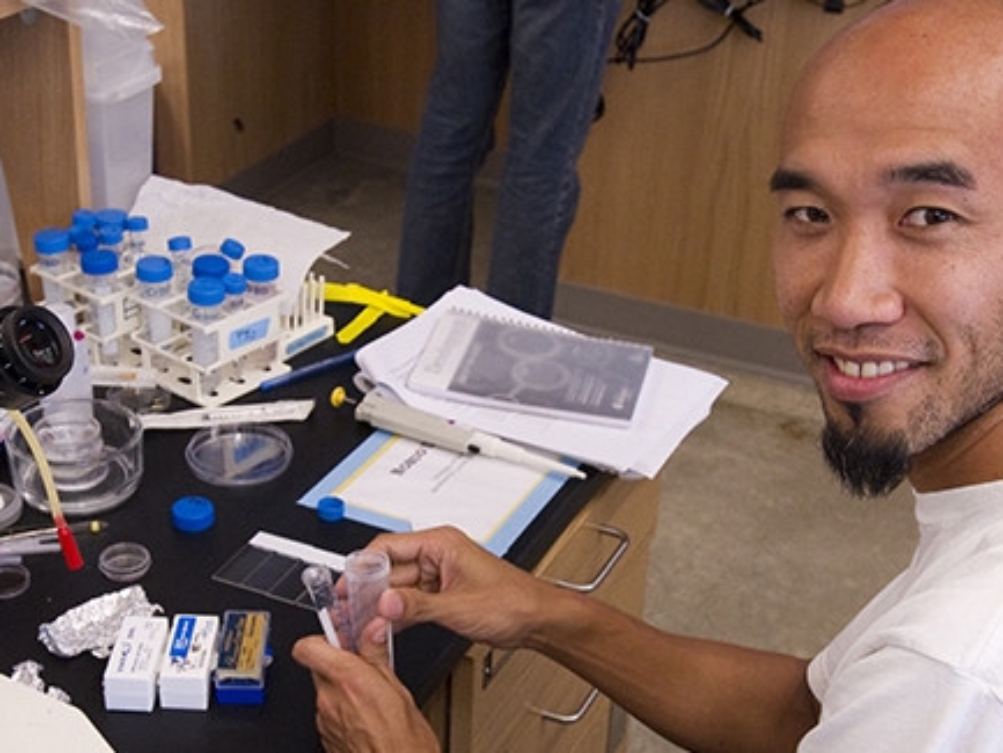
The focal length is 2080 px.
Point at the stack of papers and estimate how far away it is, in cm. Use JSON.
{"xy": [564, 436], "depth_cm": 178.0}
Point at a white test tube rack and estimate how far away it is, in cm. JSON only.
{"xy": [232, 334], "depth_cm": 179.5}
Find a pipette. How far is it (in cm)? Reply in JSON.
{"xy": [448, 434], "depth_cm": 176.8}
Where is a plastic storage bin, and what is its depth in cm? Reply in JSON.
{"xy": [119, 114], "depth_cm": 215.2}
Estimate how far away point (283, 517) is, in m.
1.655
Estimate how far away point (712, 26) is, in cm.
300.8
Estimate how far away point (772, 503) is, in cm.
292.8
